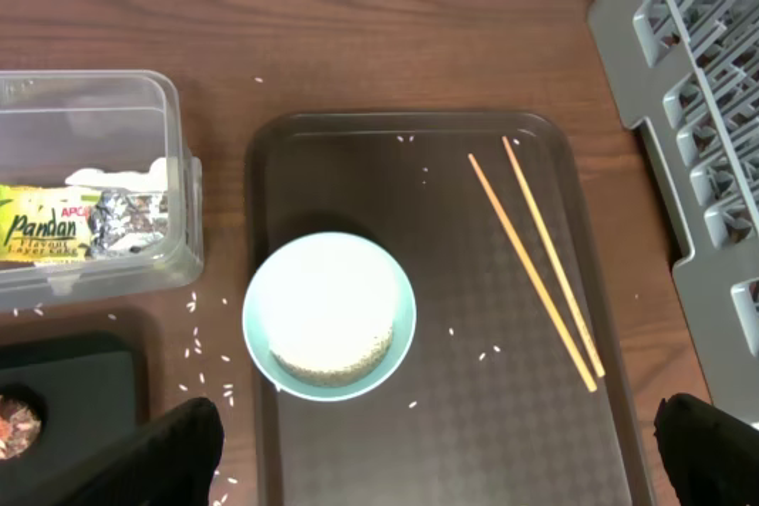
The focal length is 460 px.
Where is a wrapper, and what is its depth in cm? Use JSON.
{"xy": [61, 225], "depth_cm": 32.6}
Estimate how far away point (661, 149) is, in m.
0.451
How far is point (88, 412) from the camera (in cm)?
31.5
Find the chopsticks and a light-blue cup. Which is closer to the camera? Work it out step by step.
Chopsticks: at (532, 272), depth ≈ 41.8 cm
Light-blue cup: at (330, 316), depth ≈ 35.7 cm
Compare the depths: 35.7 < 41.8
Closer to the camera: light-blue cup
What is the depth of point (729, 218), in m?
0.401
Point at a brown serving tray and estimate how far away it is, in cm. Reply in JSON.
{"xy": [438, 157], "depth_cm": 43.2}
